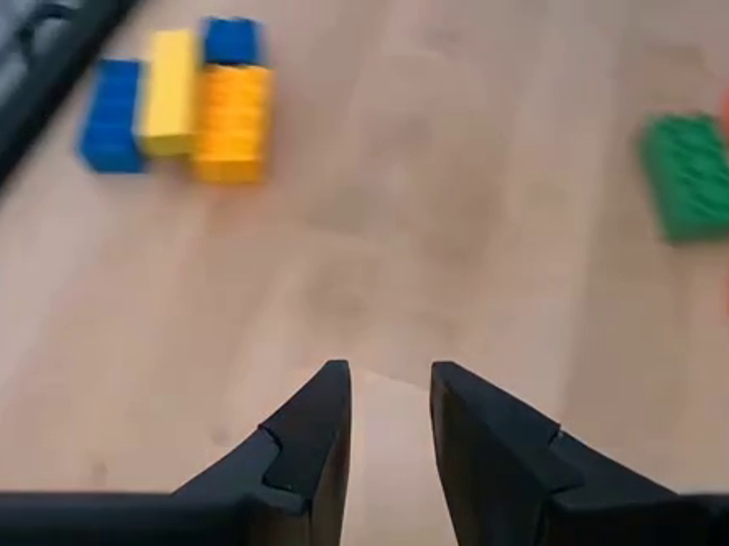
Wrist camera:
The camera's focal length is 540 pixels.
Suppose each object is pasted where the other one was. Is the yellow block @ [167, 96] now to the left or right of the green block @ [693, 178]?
right

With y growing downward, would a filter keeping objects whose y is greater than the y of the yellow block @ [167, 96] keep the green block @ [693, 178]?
yes

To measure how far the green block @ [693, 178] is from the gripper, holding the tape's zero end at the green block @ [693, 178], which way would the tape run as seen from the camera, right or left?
left

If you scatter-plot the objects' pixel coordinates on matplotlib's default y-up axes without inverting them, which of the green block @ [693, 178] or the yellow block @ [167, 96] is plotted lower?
the yellow block

